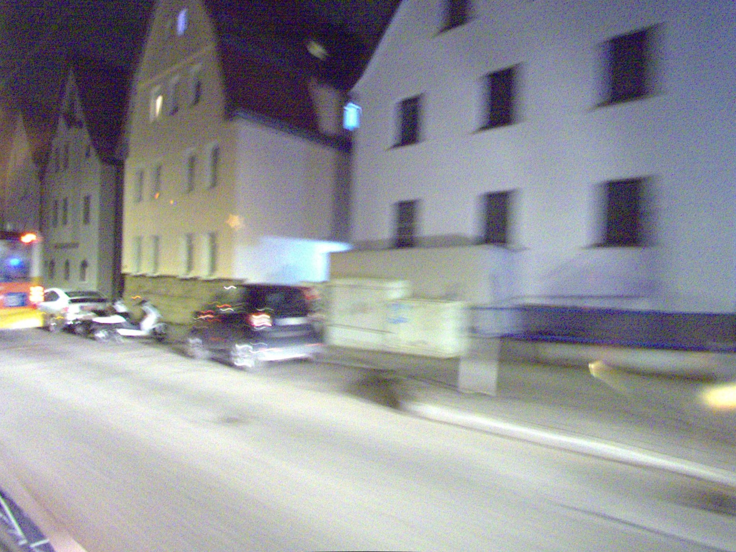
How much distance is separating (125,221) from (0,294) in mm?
9805

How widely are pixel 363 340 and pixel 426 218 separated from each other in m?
4.37

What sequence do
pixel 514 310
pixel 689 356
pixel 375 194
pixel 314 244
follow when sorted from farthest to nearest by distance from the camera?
pixel 314 244
pixel 375 194
pixel 514 310
pixel 689 356

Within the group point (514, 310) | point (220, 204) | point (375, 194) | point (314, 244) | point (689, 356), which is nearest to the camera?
point (689, 356)

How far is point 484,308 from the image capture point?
9.86m

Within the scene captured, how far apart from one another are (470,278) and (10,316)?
1169cm

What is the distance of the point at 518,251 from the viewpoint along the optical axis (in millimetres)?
11219

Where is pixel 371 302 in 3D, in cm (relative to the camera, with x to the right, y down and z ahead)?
(9, 58, 1038)

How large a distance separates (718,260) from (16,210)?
139 feet

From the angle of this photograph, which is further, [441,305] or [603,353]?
[441,305]

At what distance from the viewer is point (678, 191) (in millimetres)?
9167

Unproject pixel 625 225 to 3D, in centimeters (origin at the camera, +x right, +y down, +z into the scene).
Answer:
(562, -107, 1001)

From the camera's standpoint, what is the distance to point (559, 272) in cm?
1065

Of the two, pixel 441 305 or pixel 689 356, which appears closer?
pixel 689 356

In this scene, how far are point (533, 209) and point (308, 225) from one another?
28.9ft

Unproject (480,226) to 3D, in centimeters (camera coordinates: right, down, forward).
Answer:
(298, -127, 1220)

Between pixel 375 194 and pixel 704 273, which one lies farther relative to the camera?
pixel 375 194

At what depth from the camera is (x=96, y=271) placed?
2302 cm

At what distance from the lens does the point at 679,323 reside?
9156 millimetres

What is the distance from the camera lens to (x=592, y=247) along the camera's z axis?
33.4 feet

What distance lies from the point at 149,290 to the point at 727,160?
1934cm

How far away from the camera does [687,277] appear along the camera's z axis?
9.04 metres

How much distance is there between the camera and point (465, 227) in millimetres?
12276
